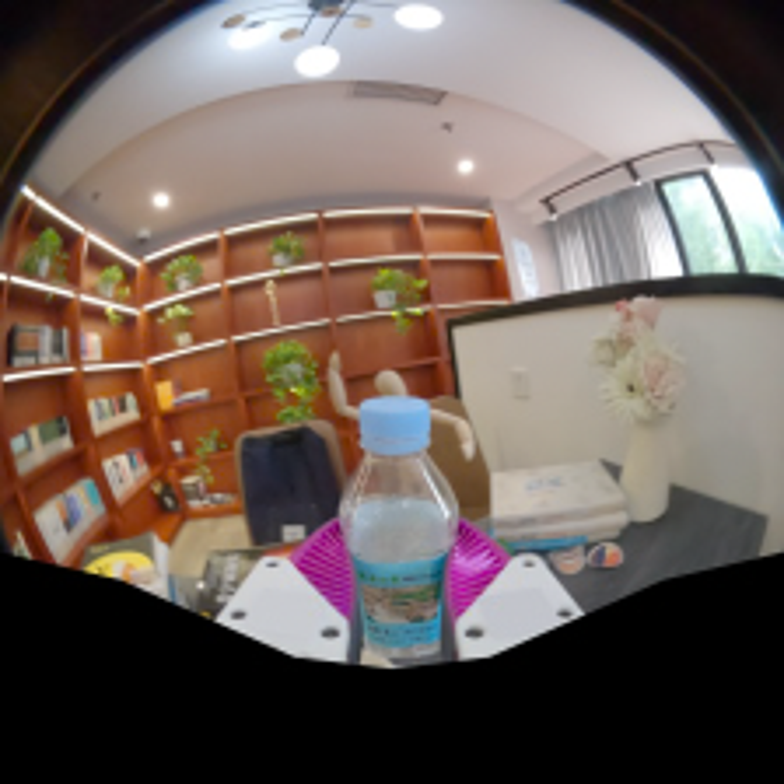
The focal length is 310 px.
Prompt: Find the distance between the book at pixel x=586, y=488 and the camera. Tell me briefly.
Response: Close to 41.3 centimetres.

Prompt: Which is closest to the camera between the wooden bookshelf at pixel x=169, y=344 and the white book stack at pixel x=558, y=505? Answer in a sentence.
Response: The white book stack sits closer.

